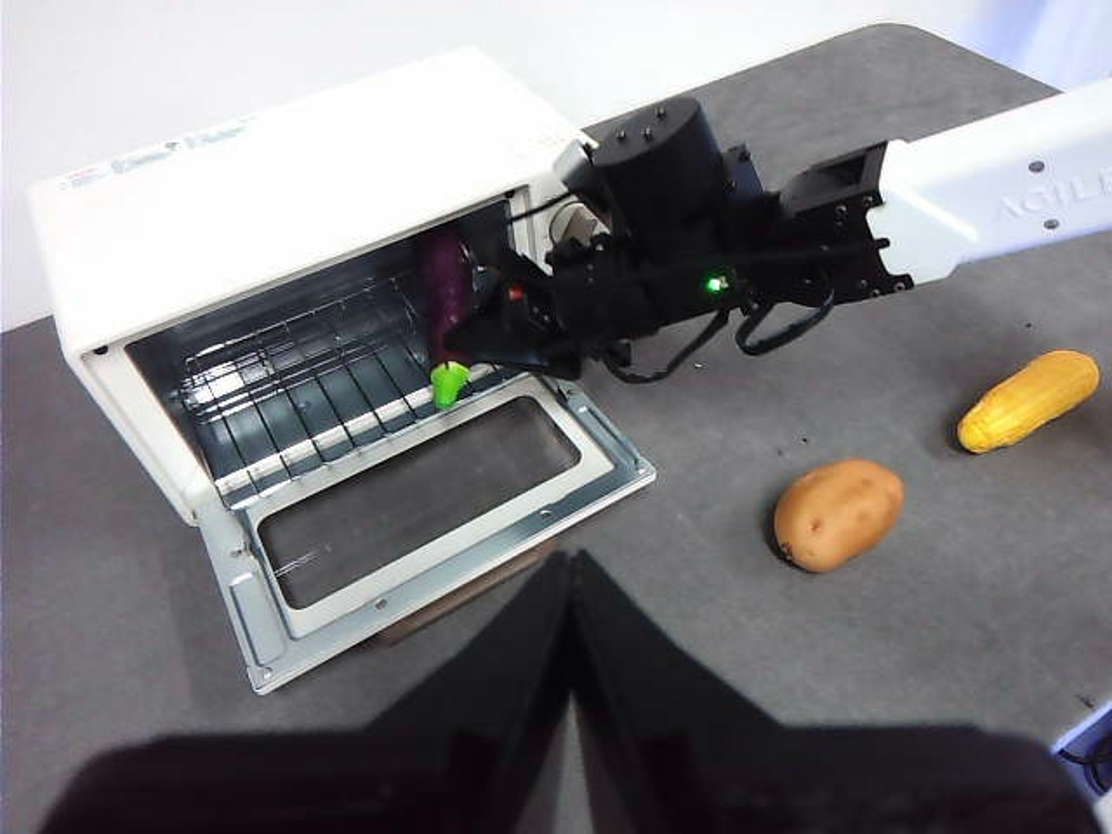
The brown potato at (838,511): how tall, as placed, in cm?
5.9 centimetres
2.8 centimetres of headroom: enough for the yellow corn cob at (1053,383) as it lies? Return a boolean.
False
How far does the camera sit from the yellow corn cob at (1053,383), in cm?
59.6 centimetres
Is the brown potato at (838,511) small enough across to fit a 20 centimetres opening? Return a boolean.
True
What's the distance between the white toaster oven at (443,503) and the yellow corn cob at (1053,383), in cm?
46.9 centimetres
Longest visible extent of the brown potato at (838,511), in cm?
8.9 centimetres
